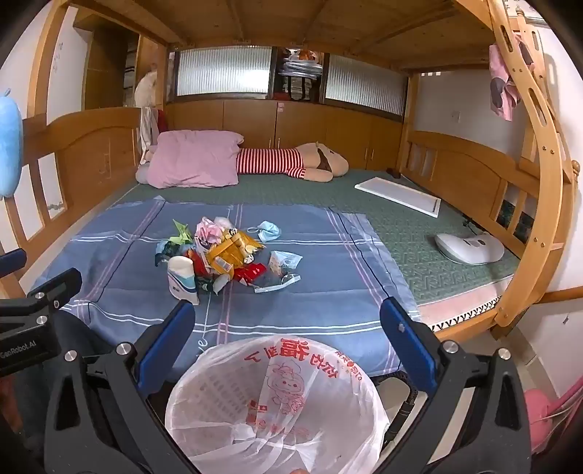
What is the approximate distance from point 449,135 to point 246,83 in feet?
4.859

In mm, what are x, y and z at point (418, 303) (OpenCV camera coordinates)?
(317, 163, 467)

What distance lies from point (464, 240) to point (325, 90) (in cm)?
142.2

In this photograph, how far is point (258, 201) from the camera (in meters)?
0.937

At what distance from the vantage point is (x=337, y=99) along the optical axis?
1.470 meters

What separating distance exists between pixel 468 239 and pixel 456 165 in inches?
26.95

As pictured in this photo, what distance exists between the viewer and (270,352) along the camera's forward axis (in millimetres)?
331

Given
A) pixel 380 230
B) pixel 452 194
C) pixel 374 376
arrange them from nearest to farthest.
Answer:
1. pixel 374 376
2. pixel 380 230
3. pixel 452 194

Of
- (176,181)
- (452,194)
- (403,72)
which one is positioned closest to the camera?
(176,181)

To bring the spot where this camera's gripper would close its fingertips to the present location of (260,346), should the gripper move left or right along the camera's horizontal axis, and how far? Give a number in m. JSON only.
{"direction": "left", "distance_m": 0.046}

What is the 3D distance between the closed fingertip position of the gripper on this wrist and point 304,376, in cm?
27.6

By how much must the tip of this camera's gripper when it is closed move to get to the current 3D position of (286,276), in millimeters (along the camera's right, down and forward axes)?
(-6, 54, 375)

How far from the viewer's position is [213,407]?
288 millimetres

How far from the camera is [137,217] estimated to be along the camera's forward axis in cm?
70.7

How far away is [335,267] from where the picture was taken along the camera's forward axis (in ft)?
1.882

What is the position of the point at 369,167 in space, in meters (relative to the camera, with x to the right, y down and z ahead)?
(0.676, -0.582, 1.734)

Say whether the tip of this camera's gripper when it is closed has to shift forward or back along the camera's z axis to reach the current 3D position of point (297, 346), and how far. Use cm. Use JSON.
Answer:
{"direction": "forward", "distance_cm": 19.4}

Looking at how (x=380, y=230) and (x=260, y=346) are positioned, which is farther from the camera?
(x=380, y=230)

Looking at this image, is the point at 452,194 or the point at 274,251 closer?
the point at 274,251

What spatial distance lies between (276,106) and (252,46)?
559 mm

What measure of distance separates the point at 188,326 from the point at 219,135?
1340 millimetres

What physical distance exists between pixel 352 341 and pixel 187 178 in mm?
1015

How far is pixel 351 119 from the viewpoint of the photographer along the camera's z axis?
152.4 centimetres

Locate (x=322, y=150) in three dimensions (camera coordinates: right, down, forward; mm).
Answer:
(210, -541, 1315)

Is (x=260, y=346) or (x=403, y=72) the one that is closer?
(x=260, y=346)

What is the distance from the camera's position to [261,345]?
1.070 ft

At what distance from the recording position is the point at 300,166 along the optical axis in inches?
50.63
